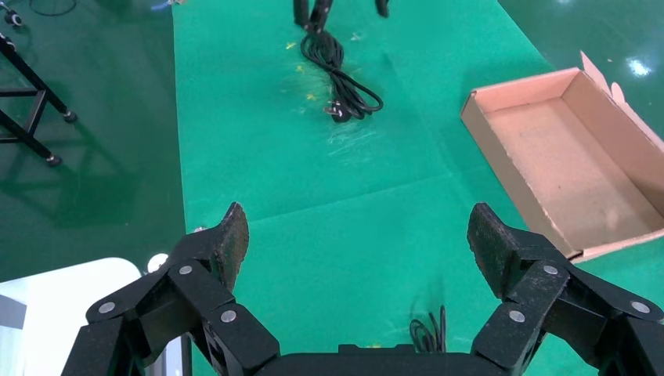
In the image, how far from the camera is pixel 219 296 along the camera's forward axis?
8.8 cm

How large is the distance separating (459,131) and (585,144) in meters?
0.175

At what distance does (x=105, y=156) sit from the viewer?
1346mm

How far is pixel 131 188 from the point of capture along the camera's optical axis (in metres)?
1.283

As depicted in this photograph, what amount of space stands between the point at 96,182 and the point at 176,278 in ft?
4.821

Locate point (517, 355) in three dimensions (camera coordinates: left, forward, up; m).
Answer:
(-0.037, 0.069, -0.033)

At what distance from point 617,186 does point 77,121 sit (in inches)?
69.93

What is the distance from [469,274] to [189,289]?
361 millimetres

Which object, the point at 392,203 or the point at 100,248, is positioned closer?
the point at 392,203

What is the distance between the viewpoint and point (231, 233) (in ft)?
0.408

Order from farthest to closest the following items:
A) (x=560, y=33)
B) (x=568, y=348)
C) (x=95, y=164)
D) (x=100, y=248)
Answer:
(x=560, y=33) → (x=95, y=164) → (x=100, y=248) → (x=568, y=348)

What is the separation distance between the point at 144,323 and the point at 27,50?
2.205m

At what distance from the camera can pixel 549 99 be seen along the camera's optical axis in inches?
20.36

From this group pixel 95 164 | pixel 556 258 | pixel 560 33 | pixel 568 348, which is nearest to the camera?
pixel 556 258

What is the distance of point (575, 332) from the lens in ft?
0.314

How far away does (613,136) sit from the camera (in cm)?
45.8

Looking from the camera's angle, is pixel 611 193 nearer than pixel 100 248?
Yes

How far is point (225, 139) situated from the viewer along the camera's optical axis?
0.464m

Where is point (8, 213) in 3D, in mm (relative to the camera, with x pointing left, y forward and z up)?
(1154, 1198, -76)

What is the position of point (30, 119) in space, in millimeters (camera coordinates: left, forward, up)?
(1125, 1251, 268)

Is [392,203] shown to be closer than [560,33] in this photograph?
Yes

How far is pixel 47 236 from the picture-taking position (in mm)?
1168

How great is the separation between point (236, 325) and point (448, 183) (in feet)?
1.339
